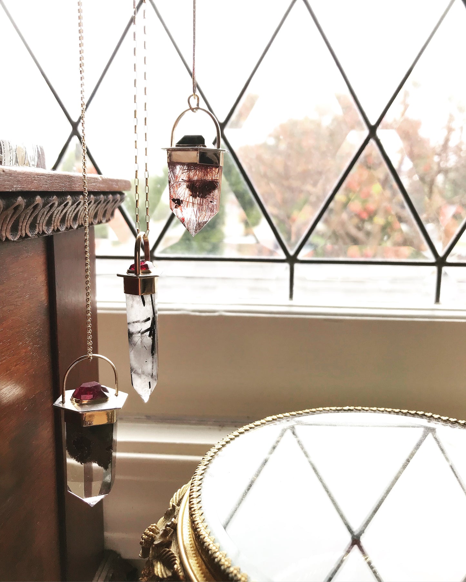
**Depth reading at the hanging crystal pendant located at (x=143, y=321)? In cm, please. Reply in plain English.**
It's 26.0 cm away.

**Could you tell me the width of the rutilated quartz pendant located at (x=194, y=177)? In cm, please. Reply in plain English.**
Around 2.0 cm across.

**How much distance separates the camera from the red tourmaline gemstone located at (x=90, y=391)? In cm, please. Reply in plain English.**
25.6 cm or so.

